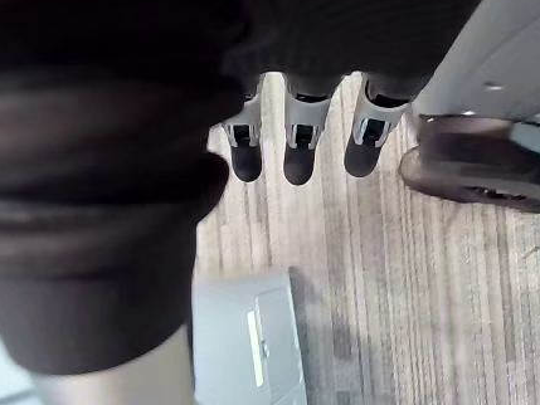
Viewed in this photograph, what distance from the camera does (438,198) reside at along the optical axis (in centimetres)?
49.6

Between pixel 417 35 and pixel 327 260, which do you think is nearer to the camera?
pixel 417 35

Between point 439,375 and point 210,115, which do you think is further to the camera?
point 439,375

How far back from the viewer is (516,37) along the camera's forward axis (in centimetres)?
13.9

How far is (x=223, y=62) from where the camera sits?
0.06m

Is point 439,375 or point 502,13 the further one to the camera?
point 439,375

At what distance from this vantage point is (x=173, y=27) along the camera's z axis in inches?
2.15

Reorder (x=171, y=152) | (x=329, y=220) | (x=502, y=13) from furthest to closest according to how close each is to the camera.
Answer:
(x=329, y=220)
(x=502, y=13)
(x=171, y=152)

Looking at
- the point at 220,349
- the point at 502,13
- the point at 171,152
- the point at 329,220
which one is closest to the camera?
the point at 171,152

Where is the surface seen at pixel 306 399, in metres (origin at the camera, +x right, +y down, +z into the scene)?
(0.056, 0.296, 0.575)

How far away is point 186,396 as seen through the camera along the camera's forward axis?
0.284 ft

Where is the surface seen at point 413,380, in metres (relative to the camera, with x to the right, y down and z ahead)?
(0.201, 0.250, 0.520)

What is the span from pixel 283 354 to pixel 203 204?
0.52 m

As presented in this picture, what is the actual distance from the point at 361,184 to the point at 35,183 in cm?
52.2

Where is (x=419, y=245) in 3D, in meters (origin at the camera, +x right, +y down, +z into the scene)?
(0.207, 0.060, 0.510)

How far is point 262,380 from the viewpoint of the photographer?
0.49 metres

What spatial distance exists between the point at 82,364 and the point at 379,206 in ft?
1.66

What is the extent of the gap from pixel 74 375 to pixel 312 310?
553 millimetres

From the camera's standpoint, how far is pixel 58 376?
70 millimetres

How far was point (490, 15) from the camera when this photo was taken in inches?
5.31

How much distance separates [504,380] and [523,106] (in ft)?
1.35

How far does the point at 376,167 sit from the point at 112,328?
1.670ft

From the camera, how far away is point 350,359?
566mm
